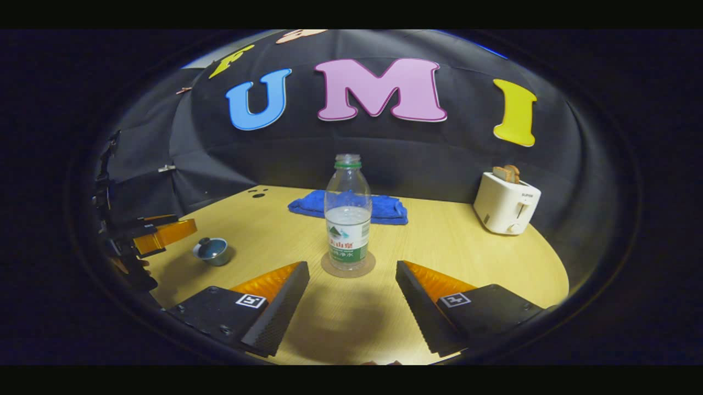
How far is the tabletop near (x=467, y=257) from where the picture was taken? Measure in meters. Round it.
0.26
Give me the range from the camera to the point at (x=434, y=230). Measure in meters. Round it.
0.37
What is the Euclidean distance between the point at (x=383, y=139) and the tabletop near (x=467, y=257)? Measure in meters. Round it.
0.43
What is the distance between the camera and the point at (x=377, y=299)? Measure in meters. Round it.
0.20
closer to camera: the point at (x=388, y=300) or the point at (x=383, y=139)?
point at (x=388, y=300)
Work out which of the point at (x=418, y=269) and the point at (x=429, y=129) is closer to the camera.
point at (x=418, y=269)
